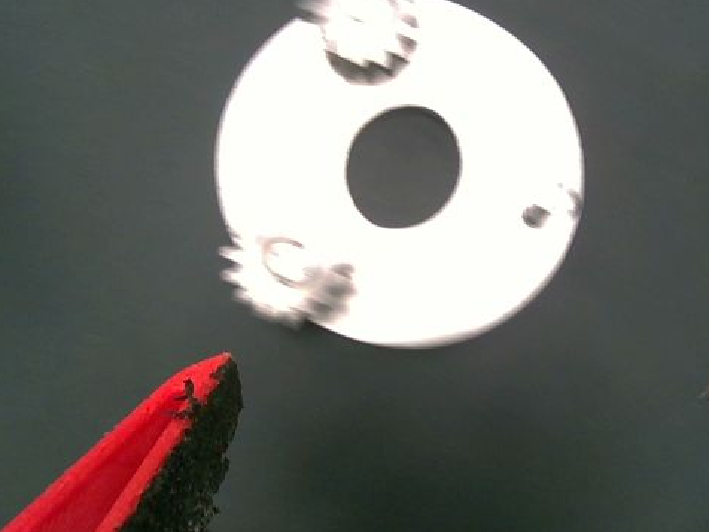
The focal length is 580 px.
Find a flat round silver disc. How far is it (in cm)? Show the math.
Position in the image: (465, 273)
Endpoints: (277, 33), (530, 298)
Size in pixels = sqrt((530 - 277)**2 + (298 - 33)**2) = 366 px
Actual size ~ 14.3 cm
Depth = focal length * actual size / size in pixels = 580 * 14.3 / 366 = 22.7 cm
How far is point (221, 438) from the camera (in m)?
0.089
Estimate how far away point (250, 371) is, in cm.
22.0
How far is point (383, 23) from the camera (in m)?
0.200
